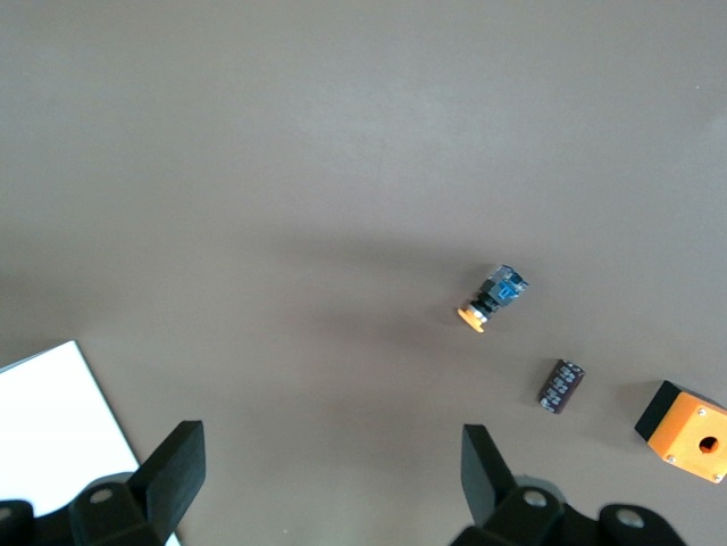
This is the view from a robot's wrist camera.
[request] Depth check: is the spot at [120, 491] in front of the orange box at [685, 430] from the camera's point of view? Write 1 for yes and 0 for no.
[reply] 1
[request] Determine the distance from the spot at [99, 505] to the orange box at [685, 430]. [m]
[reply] 0.582 meters
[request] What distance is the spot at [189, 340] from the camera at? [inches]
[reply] 22.7 inches
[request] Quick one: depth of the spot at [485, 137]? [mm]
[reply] 493 millimeters
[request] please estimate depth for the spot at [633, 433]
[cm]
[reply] 55.7 centimeters
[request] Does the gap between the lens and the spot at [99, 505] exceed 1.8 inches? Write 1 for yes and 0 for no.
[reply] 1
